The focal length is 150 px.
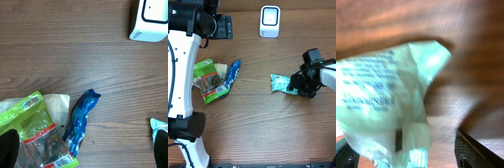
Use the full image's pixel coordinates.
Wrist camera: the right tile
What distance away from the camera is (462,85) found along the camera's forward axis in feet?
0.271

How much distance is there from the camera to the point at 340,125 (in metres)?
0.061

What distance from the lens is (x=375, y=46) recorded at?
0.086 m

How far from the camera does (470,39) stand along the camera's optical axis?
0.071m

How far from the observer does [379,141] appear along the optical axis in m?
0.063

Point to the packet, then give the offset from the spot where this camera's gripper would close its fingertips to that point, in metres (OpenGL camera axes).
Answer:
[366, 98], offset (-0.014, 0.028, 0.033)

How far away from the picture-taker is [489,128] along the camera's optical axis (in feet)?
0.298

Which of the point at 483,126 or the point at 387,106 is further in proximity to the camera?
the point at 483,126

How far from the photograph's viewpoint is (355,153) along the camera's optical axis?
0.268 ft

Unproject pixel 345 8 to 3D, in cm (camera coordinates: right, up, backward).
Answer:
(-4.2, 4.2, -8.0)

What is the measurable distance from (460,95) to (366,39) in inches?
2.47

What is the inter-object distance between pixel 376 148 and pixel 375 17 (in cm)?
6.5

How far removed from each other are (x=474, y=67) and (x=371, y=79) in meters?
0.050

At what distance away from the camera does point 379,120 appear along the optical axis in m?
0.062

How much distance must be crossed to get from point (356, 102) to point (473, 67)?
0.187ft

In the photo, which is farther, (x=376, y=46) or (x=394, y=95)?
(x=376, y=46)

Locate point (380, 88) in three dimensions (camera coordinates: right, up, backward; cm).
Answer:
(-1.7, -0.2, -6.3)
